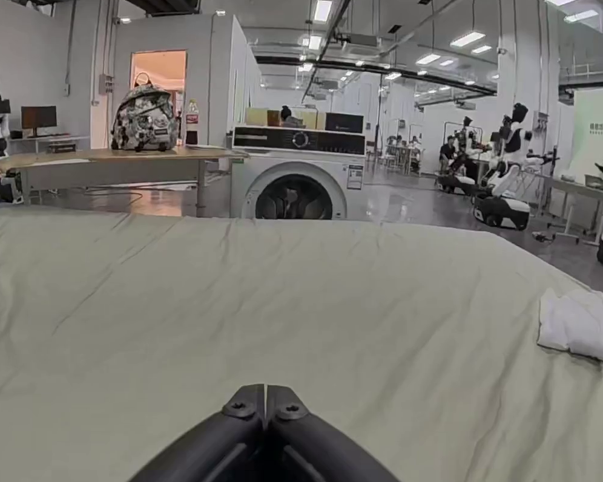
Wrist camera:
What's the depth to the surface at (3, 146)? 275 cm.
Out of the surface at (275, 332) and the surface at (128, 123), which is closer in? The surface at (275, 332).
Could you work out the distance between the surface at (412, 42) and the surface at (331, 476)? 894 cm.
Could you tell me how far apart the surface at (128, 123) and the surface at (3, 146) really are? 306 cm.
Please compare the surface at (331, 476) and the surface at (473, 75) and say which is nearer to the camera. The surface at (331, 476).
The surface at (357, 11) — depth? 704 cm.
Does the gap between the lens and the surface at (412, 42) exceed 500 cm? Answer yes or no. Yes.
